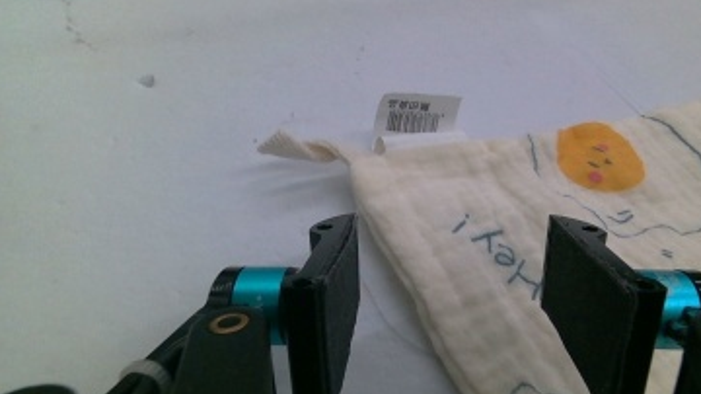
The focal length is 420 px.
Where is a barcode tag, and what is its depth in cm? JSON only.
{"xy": [411, 114], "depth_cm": 15.7}
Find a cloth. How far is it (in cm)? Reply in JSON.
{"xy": [694, 176], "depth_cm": 17.2}
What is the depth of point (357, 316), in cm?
11.6
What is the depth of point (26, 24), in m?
0.164
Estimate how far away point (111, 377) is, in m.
0.099
